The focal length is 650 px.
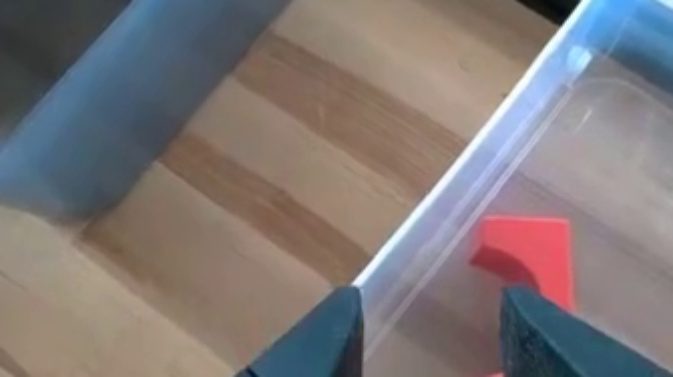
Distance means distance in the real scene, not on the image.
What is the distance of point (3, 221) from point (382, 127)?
0.146m

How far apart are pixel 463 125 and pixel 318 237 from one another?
0.072 metres

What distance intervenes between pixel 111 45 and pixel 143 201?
83mm

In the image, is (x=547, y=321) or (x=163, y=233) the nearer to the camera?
(x=547, y=321)

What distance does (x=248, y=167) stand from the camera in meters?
0.252

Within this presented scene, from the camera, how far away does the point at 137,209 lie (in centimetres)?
24.8

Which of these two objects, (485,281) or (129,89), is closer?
(129,89)

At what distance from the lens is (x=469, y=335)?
23.0 centimetres

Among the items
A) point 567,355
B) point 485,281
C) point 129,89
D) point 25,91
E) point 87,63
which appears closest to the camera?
point 567,355

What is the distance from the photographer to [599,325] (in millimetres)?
231

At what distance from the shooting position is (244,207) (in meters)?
0.248

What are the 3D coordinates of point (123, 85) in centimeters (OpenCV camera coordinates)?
(-6.2, -3.0, 19.8)

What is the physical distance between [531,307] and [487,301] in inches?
5.67

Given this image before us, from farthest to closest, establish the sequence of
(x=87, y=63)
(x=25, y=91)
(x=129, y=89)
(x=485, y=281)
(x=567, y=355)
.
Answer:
(x=25, y=91) → (x=485, y=281) → (x=129, y=89) → (x=87, y=63) → (x=567, y=355)

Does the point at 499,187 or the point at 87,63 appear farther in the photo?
the point at 499,187

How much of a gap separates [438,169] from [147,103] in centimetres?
10.8

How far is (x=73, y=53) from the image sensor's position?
0.269 m

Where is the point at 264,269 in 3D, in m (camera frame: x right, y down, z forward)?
(-0.026, 0.030, 0.240)

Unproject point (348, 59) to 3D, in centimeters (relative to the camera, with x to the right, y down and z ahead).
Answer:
(0.5, -5.2, 26.6)

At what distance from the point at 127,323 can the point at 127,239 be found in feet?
0.101

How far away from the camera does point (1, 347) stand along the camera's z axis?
23.4cm

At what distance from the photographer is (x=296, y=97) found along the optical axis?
0.261m

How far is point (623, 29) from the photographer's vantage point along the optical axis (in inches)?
9.57
